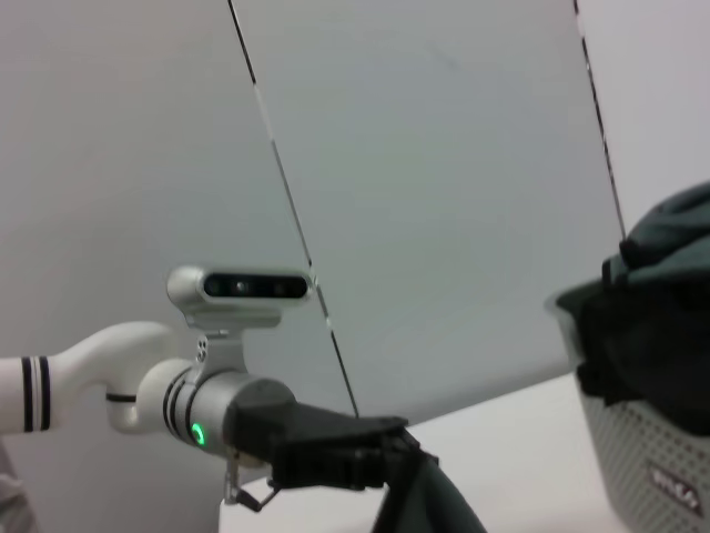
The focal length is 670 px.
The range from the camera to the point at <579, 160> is 83 centimeters.
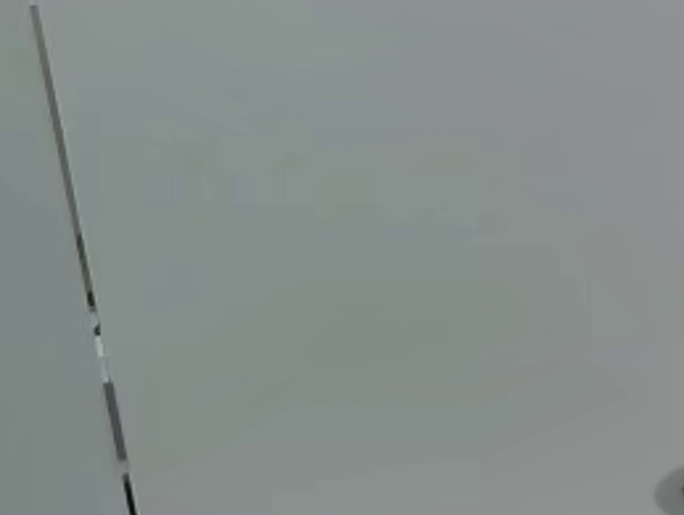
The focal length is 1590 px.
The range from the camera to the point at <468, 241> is 84 centimeters.
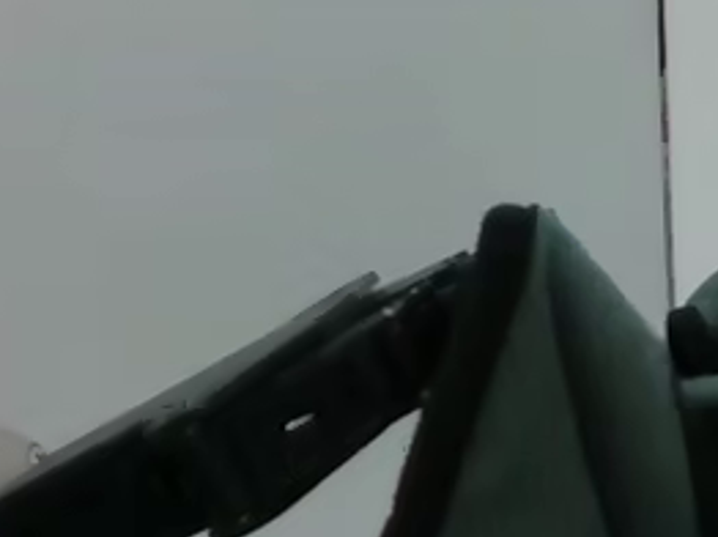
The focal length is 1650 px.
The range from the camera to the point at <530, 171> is 88 centimeters.
